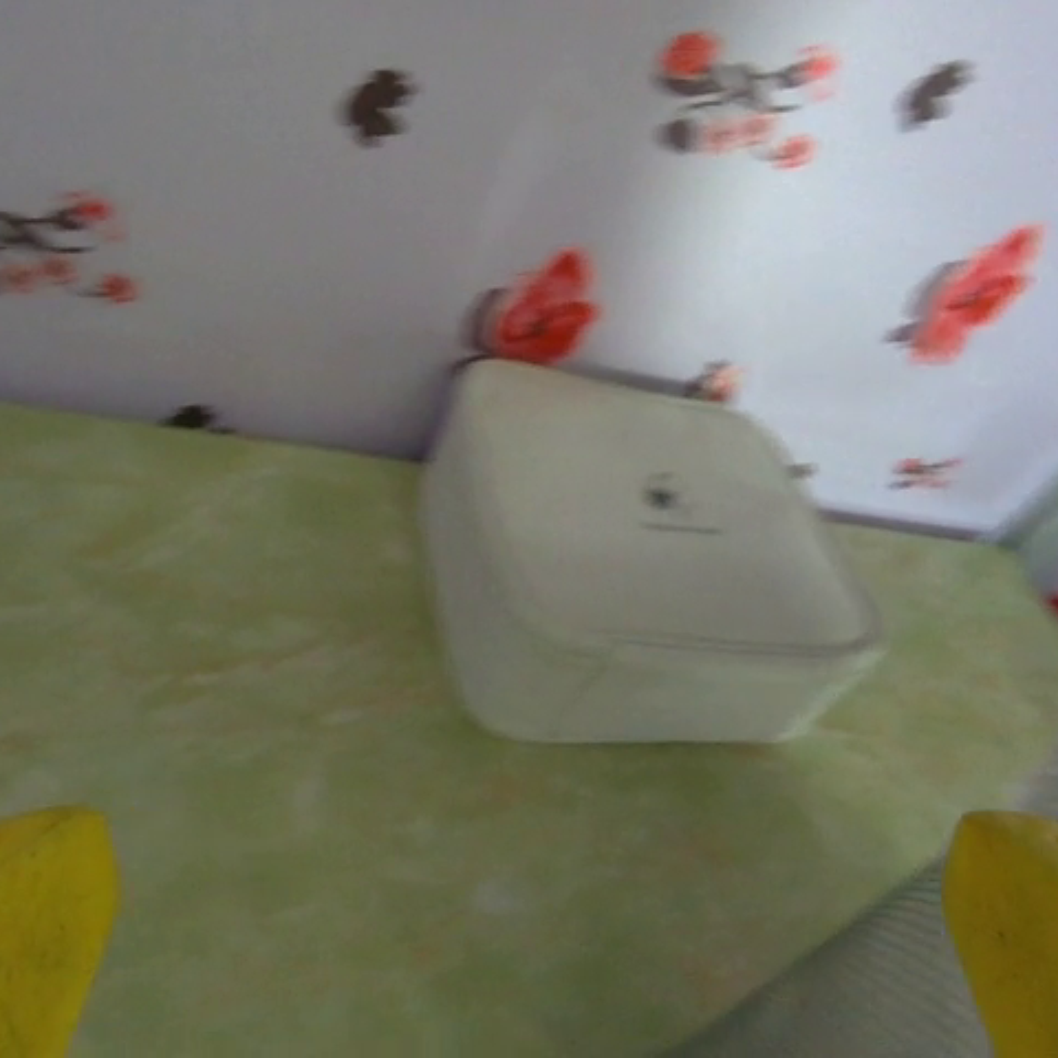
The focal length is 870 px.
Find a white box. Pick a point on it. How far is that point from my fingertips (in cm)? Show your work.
Where the fingertips would meet: at (528, 799), depth ≈ 9.5 cm
White box: at (642, 583), depth ≈ 47.1 cm
Forward = object depth - fingertip depth = 47.1 - 9.5 = 37.6 cm
Right of the fingertips ≈ 6.6 cm
Down from the fingertips ≈ 0.0 cm
Distance = √(forward² + right² + down²) = √(37.6² + 6.6² + 0.0²) = 38.2 cm
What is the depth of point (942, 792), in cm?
58.4
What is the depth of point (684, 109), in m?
0.494
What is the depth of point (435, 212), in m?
0.505
